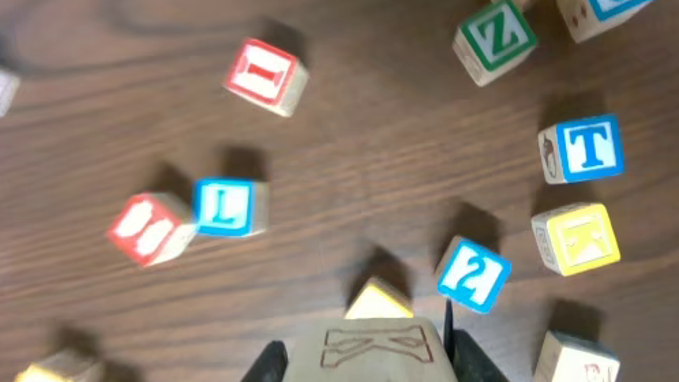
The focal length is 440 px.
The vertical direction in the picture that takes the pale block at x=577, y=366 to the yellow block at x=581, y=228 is up.
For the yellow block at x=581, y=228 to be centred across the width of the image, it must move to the left.
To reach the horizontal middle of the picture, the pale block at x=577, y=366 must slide left.
